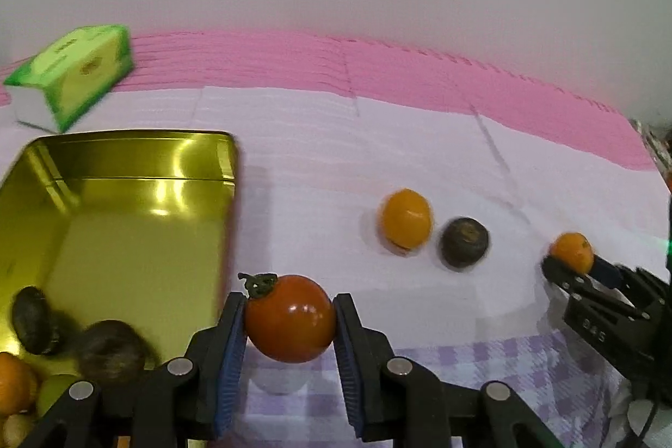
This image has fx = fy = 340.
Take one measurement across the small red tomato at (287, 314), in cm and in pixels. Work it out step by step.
Physical size ≈ 3.0 cm
Endpoints: (287, 275), (287, 362)
Size in pixels = 362 − 275 = 87 px
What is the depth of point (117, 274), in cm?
19.5
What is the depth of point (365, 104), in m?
0.32
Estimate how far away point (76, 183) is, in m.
0.23
